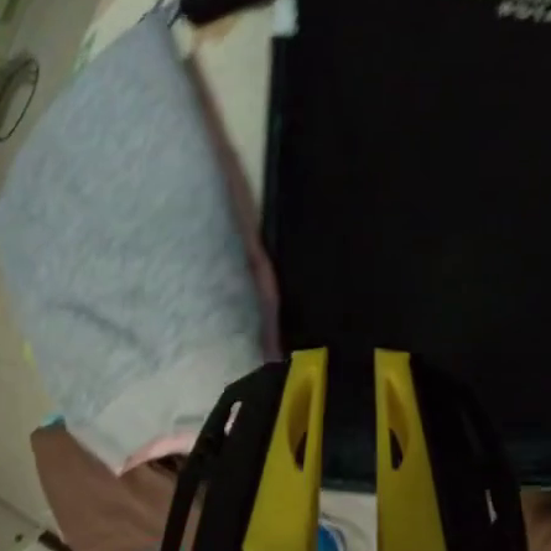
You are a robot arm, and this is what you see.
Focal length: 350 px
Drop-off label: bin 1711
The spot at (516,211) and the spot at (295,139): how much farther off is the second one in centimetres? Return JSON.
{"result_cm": 4.9}
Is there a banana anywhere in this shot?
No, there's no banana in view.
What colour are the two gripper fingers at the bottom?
They're yellow.
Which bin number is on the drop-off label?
The drop-off label says bin 1711.
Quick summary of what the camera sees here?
A blurry, dim view of a two-finger gripper over a big black flat item, with a light grey fabric piece to the left and some brown material at the lower left.
